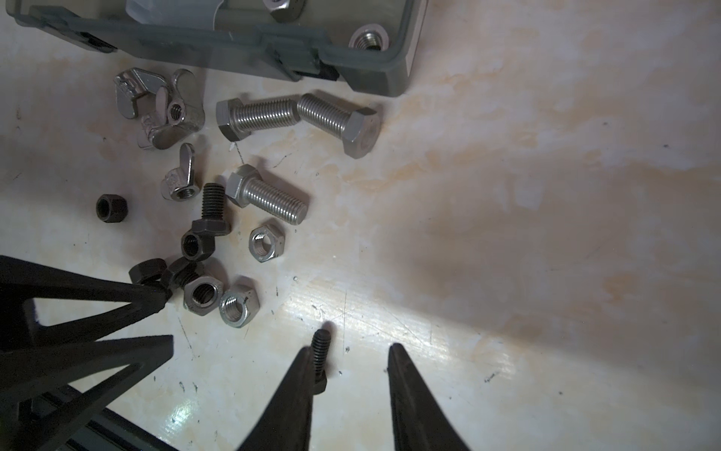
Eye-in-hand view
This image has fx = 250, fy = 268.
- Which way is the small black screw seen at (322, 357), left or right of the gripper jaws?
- Confirmed: left.
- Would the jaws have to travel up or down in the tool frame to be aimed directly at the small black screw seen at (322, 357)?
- It's down in the gripper's frame.
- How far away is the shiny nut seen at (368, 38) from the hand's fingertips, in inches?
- 6.1 inches, roughly.
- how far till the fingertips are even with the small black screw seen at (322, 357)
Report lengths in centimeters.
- About 4.3 centimeters.
